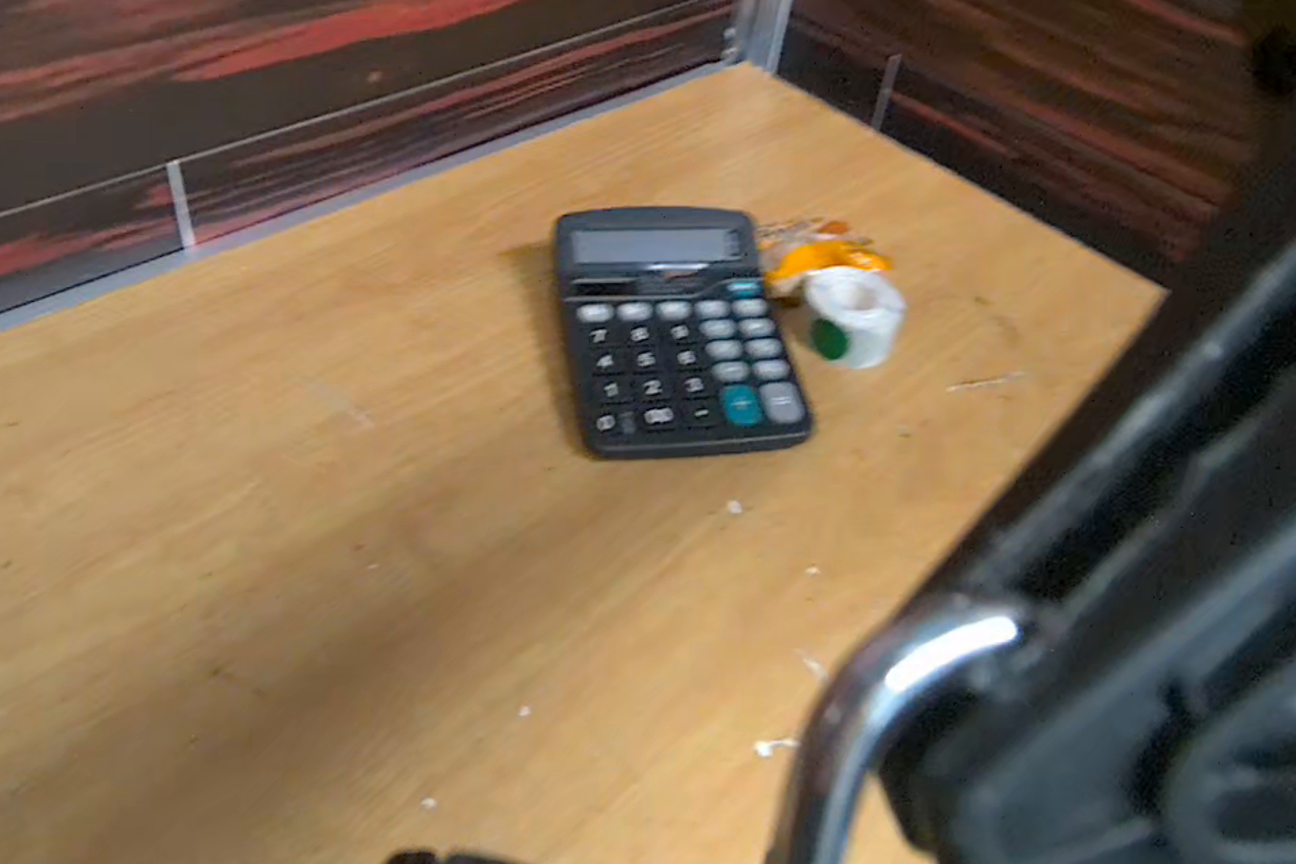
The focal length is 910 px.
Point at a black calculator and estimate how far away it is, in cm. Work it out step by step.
Pixel: (686, 384)
Edge pixels: (570, 344), (772, 317)
Size in the image = √((772 − 570)² + (344 − 317)²) = 204 px
True size ≈ 11.1 cm
Distance from the camera = focal length × true size ÷ size in the image = 910 × 11.1 ÷ 204 = 49.5 cm
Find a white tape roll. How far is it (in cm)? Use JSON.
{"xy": [858, 305], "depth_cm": 50.4}
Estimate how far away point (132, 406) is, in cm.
44.3
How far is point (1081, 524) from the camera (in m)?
0.063
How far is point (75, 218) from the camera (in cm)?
50.0
